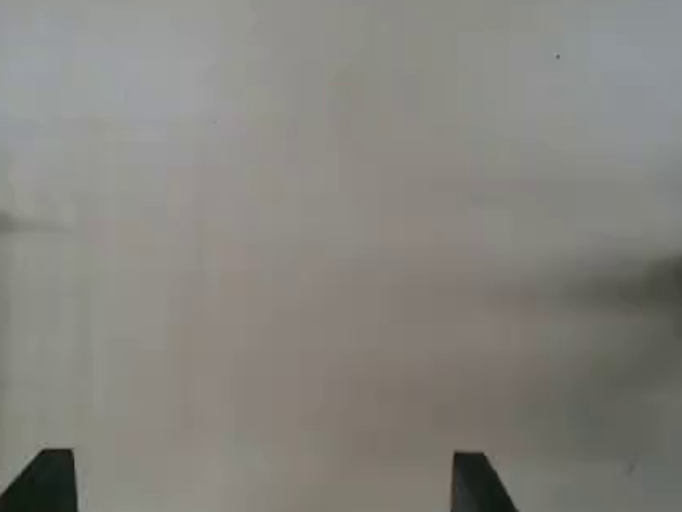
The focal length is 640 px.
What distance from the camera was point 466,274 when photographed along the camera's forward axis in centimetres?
59.4

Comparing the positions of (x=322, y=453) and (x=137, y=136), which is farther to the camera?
(x=322, y=453)

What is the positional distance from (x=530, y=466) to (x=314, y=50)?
0.443m

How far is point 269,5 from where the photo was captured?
0.543m

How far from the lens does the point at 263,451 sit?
2.057 feet

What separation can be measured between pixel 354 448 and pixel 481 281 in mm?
203

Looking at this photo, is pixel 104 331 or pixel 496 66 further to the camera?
pixel 104 331

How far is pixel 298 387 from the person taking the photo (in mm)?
614

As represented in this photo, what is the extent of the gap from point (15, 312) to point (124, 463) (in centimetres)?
18.3

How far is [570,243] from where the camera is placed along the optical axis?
59.0cm

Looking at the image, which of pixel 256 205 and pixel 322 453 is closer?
pixel 256 205

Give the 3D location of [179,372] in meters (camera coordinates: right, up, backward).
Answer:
(-0.156, -0.112, -0.609)

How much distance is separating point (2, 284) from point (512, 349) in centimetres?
48.6

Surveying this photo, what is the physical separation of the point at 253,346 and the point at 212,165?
0.173 meters

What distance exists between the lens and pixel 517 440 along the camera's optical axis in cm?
62.8

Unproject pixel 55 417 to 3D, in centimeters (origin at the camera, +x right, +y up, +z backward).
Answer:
(-28.3, -16.0, -61.6)

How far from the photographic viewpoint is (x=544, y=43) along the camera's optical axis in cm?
55.3

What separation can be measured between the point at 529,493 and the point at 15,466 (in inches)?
20.25

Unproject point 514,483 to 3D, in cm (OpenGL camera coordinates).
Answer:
(16.9, -22.3, -63.8)

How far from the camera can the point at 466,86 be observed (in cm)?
56.0

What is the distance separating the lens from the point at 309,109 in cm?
56.1
